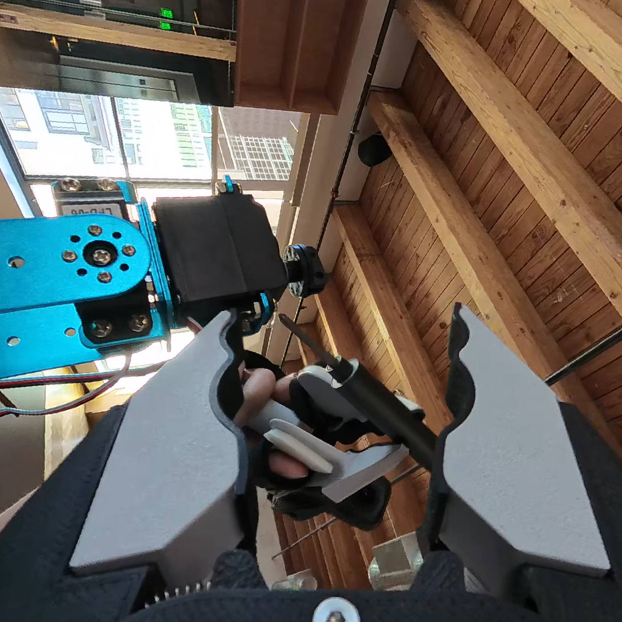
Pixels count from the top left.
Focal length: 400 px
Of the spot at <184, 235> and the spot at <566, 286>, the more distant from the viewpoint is the spot at <566, 286>.
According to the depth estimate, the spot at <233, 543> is 0.07 meters from the camera.
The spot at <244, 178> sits 4.32 meters from the camera.
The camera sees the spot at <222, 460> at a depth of 0.08 meters.
